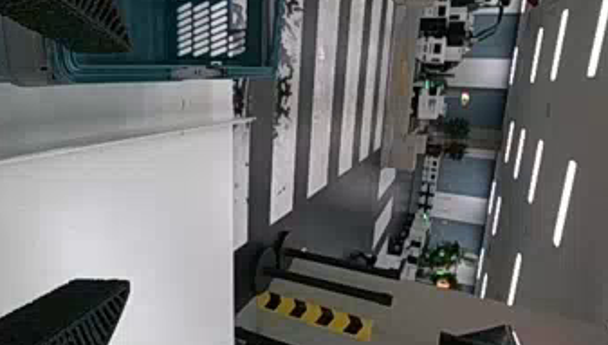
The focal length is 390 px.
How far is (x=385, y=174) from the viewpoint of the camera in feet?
24.03

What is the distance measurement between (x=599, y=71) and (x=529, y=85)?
5.31 meters

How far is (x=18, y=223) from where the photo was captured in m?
0.36

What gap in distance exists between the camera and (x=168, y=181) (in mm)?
556

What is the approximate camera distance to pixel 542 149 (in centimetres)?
777.7

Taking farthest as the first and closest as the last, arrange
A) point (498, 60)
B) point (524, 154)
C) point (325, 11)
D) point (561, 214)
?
point (498, 60), point (524, 154), point (561, 214), point (325, 11)

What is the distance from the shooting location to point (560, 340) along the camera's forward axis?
254.0 centimetres

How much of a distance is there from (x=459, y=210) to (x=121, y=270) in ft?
50.65

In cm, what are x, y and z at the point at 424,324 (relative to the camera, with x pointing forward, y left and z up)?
(263.8, -78.9, -99.8)

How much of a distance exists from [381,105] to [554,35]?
180.22 inches

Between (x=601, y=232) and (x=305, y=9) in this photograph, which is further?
(x=601, y=232)

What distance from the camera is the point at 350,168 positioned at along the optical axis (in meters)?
4.78

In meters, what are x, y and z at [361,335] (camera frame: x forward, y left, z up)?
(2.484, -0.356, -1.016)

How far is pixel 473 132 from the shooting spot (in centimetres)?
1429.3

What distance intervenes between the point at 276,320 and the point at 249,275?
0.41 meters

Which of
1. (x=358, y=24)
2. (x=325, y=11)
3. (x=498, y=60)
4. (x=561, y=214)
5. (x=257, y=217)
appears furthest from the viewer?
(x=498, y=60)

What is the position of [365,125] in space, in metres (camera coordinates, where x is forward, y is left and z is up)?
(5.208, -0.795, 0.620)

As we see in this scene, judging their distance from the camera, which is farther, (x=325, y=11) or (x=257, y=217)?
(x=325, y=11)

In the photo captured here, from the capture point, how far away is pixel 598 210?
4581 mm

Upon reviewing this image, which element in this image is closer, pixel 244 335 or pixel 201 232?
pixel 201 232

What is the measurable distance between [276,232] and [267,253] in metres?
0.25

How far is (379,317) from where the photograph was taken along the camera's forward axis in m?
2.68

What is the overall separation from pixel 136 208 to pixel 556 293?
6498mm
